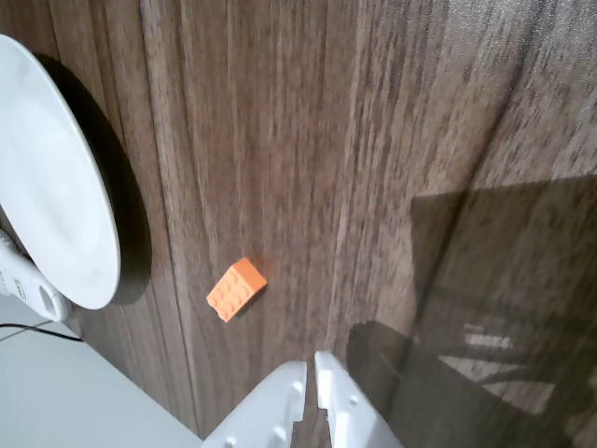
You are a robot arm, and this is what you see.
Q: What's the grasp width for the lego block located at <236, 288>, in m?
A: 0.02 meters
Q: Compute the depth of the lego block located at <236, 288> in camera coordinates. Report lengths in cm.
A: 16 centimeters
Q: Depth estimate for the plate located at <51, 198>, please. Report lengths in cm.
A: 26 centimeters
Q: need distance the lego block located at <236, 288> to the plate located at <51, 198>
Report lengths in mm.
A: 201 millimeters
